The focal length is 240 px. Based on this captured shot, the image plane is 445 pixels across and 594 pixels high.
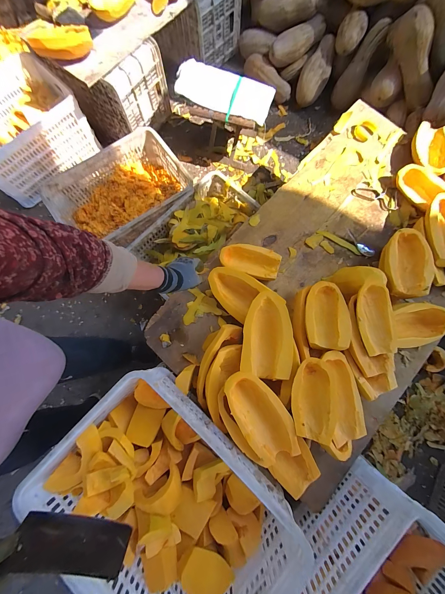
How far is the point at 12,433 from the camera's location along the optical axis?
0.506m

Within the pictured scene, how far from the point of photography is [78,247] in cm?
29.2

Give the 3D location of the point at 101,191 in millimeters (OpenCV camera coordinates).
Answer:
(-537, -471, 1050)

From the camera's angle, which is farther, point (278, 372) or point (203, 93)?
point (203, 93)

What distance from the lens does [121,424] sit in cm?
59.0

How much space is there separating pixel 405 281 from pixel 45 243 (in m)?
0.814

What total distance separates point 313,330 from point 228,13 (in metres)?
1.519

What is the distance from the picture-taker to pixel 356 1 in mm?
1025

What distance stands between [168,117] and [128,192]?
570 millimetres

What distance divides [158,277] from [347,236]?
66.8 centimetres

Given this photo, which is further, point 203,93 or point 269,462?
point 203,93

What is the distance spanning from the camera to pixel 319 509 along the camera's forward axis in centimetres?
63.8

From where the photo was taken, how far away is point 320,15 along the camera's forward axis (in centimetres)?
110.5

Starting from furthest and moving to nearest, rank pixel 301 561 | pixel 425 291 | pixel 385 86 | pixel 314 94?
pixel 314 94 → pixel 385 86 → pixel 425 291 → pixel 301 561

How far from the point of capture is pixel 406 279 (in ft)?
2.175

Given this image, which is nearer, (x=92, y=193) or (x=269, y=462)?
(x=269, y=462)

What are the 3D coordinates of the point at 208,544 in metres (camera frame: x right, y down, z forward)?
(-0.033, 0.595, 0.572)

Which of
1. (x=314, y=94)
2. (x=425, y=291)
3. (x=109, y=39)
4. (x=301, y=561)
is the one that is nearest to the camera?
(x=301, y=561)

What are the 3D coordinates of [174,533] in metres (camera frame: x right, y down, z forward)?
(-0.108, 0.528, 0.531)

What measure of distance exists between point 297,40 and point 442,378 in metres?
1.683

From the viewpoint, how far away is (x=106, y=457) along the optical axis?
1.704ft

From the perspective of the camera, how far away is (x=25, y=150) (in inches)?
39.15

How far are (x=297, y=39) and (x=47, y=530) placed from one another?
6.044 feet
